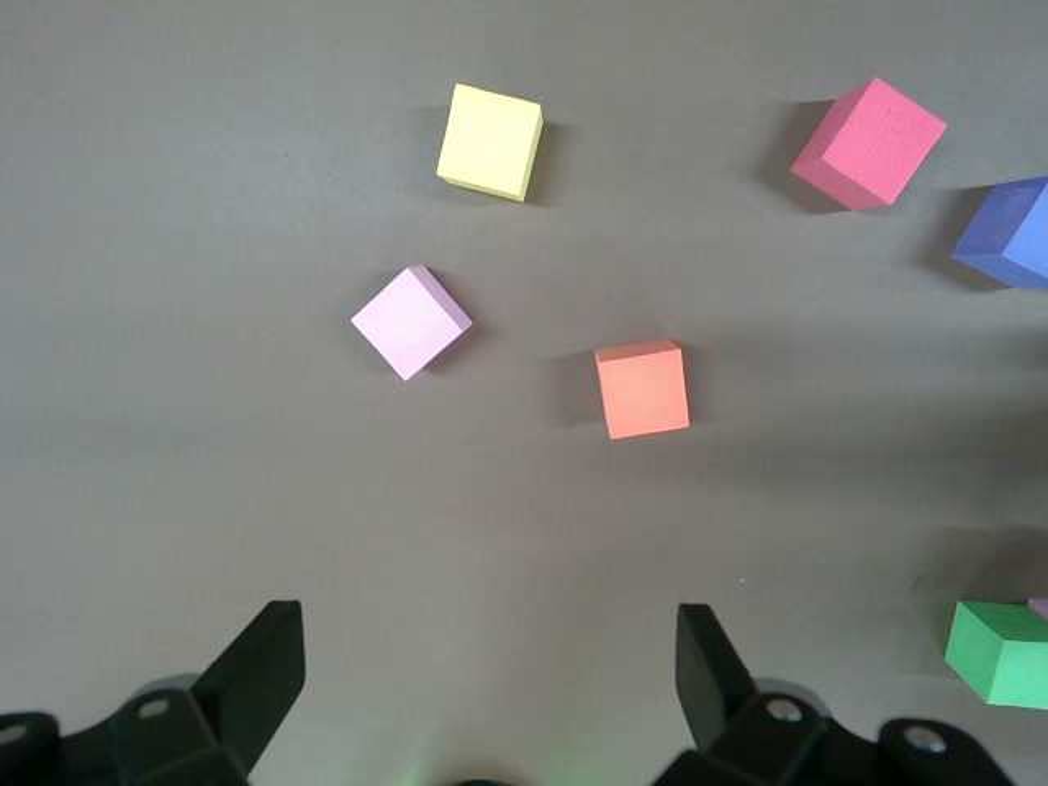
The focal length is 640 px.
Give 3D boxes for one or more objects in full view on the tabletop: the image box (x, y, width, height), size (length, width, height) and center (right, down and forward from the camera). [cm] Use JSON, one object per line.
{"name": "pink cube", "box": [791, 79, 155, 131], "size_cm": [6.9, 6.6, 6.2], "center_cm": [24.0, -17.6, 45.7]}

